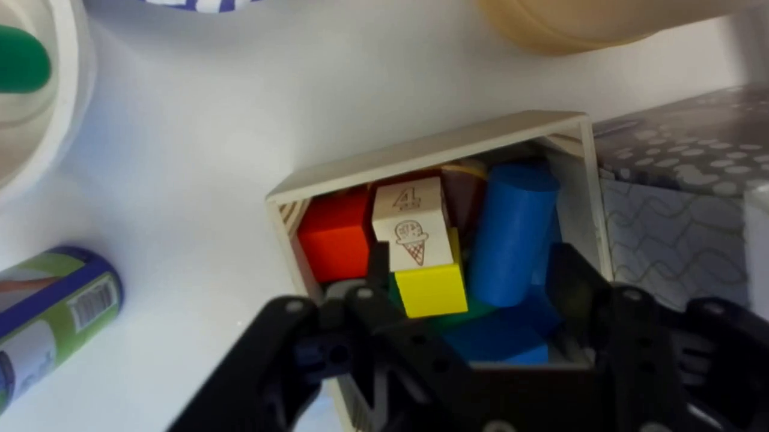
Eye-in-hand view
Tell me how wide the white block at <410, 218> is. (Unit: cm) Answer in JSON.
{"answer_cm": 3.1}
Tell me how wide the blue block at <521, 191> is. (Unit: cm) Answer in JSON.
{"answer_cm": 2.8}
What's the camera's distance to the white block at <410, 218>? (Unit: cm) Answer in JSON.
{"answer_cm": 18.1}
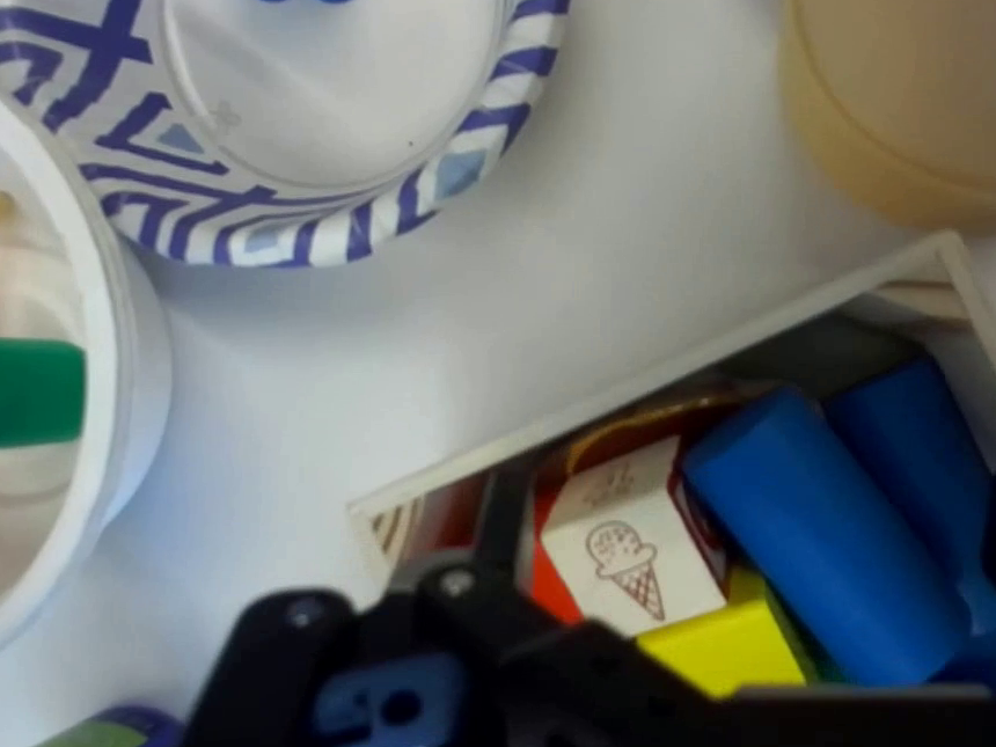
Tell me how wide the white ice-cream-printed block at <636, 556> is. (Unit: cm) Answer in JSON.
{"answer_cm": 3.0}
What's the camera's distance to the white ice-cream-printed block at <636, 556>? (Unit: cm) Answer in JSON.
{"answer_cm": 16.6}
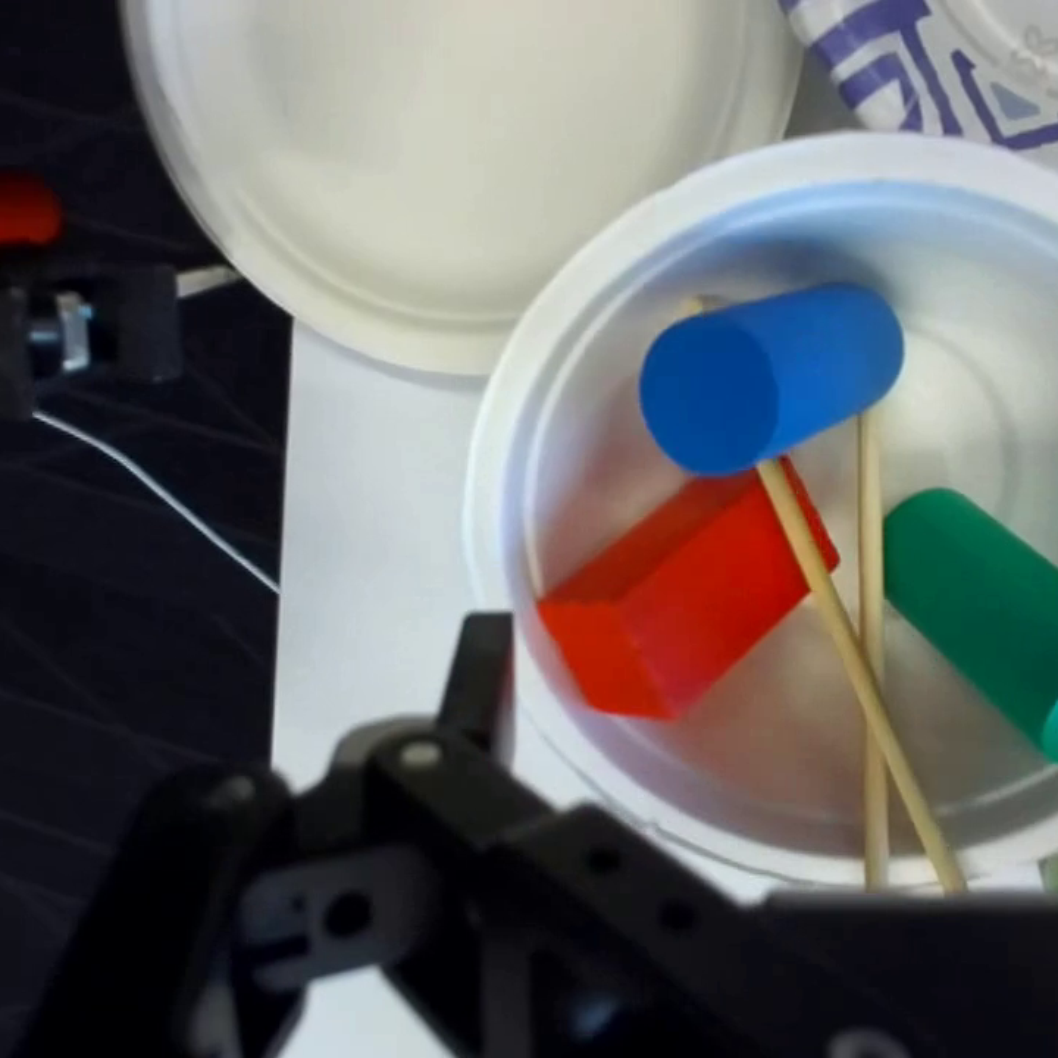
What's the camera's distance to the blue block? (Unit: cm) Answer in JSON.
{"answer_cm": 18.3}
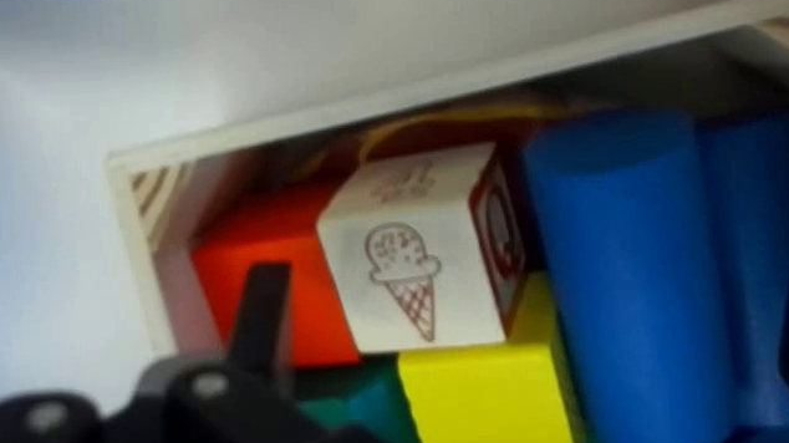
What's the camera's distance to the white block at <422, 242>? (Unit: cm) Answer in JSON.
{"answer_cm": 16.6}
